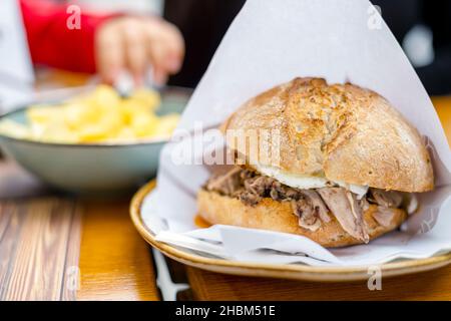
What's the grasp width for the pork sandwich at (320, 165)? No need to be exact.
0.12 metres
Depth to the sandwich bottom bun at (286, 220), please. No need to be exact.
0.45 metres
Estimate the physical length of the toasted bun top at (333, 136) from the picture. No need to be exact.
0.11 metres
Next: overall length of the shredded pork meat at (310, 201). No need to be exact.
0.10 metres
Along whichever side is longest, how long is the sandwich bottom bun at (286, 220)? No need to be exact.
0.11 metres
